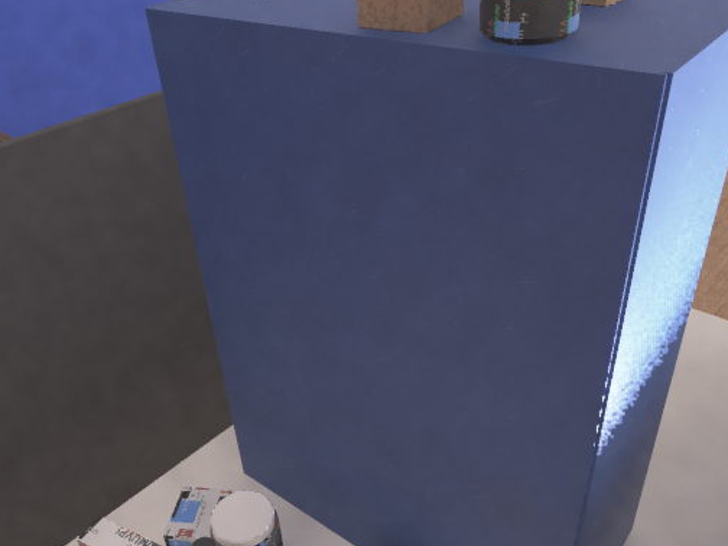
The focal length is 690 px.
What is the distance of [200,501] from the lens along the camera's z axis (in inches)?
39.24

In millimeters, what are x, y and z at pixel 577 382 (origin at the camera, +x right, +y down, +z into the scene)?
(177, 91, 576)

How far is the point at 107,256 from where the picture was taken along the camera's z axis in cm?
118.8

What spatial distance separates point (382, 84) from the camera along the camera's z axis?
56.2 cm

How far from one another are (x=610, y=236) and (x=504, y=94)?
0.414ft

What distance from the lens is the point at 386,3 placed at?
1.813 ft

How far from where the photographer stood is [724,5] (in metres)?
0.569

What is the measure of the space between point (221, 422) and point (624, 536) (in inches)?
36.39

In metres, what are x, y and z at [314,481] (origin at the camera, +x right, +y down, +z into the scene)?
(-0.069, 0.290, 0.942)

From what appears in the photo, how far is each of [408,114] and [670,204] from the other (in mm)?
213

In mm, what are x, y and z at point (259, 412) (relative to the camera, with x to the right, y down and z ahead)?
(-147, 195, 950)

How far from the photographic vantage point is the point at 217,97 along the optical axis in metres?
0.698

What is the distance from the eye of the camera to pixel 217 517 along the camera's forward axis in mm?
860

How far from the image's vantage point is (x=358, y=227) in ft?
2.150

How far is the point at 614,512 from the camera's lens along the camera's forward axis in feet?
2.576
